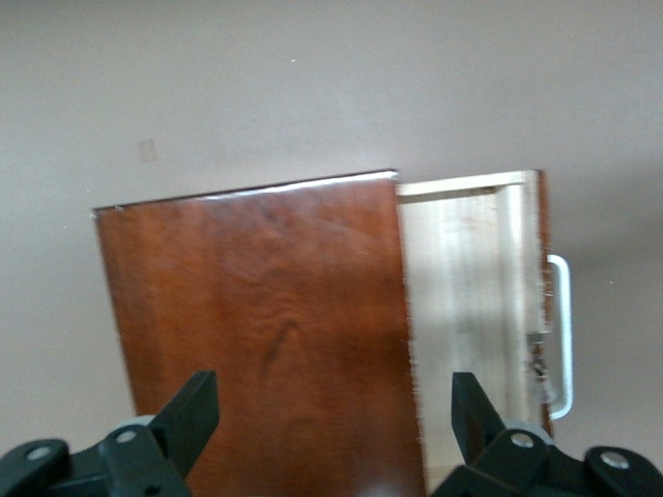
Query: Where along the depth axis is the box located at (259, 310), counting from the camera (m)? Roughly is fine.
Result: About 0.34 meters.
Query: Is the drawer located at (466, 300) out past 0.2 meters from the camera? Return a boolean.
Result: True
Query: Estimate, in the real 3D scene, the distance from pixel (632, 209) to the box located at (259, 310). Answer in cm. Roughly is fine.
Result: About 47 centimeters.
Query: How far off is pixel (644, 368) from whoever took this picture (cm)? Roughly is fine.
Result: About 52 centimeters.
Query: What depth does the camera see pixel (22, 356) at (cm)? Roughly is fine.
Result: About 61 centimeters.
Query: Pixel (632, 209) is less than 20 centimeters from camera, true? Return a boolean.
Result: False
